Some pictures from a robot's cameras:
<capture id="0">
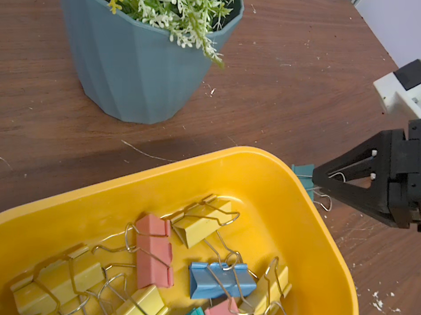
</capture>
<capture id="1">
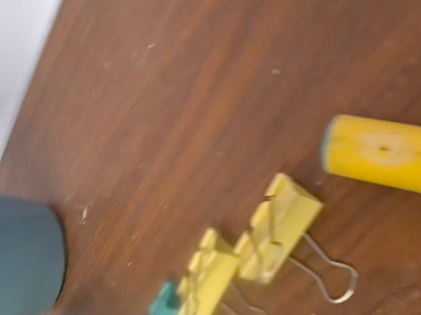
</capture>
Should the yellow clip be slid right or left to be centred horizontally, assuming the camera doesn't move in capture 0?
Right.

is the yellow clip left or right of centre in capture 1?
Right.

